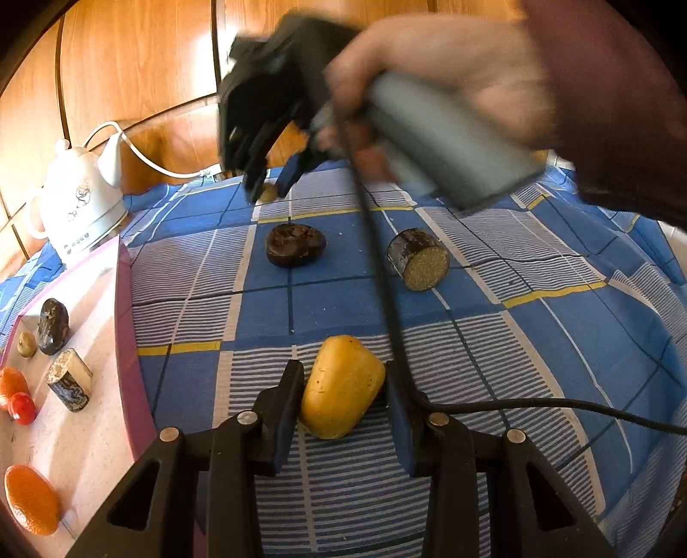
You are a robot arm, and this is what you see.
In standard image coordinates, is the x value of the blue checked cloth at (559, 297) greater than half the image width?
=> yes
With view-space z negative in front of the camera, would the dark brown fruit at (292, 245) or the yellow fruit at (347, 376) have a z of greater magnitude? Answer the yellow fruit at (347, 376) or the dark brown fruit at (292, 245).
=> the dark brown fruit
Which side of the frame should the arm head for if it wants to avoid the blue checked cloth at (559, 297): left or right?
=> left
